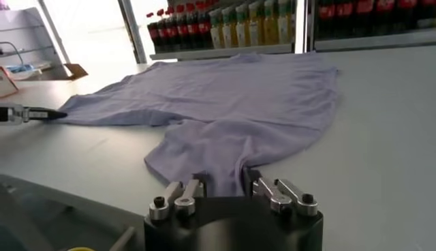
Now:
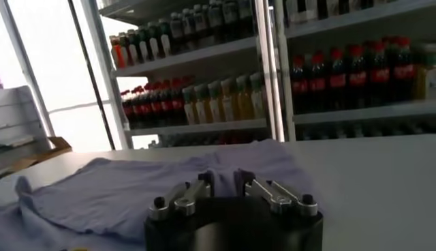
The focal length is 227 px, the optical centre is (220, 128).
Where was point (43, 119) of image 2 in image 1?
[57, 44]
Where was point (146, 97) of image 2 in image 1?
[172, 20]
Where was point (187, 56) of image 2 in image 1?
out of view
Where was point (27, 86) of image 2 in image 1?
[35, 9]
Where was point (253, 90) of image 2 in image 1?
[279, 14]
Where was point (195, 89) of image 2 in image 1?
[222, 12]
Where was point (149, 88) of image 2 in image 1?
[174, 11]
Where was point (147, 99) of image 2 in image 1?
[173, 22]
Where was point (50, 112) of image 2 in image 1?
[62, 38]
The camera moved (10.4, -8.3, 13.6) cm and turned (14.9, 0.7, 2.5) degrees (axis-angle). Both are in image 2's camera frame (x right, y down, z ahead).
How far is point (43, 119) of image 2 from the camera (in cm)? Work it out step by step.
Match in image 1: (57, 44)
Lens distortion: small
With the camera's turn undone = (57, 44) rotated by (-14.9, -0.7, -2.5) degrees = (60, 113)
Shift in x = 60 − 43 = 17 px
Pixels from centre = 60 − 220 = -160 px
Depth = (focal length × move right − pixels from centre × move ahead) / shift = (227 × 10.4 − (-160) × 13.6) / 17 = (2360.8 − (-2176)) / 17 = 4536.8 / 17 = 266.9 cm
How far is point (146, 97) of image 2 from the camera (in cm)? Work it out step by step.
Match in image 1: (172, 20)
Lens distortion: small
With the camera's turn undone = (172, 20) rotated by (-14.9, -0.7, -2.5) degrees = (170, 88)
Shift in x = 170 − 146 = 24 px
Pixels from centre = 170 − 220 = -50 px
Depth = (focal length × move right − pixels from centre × move ahead) / shift = (227 × 10.4 − (-50) × 13.6) / 24 = (2360.8 − (-680)) / 24 = 3040.8 / 24 = 126.7 cm
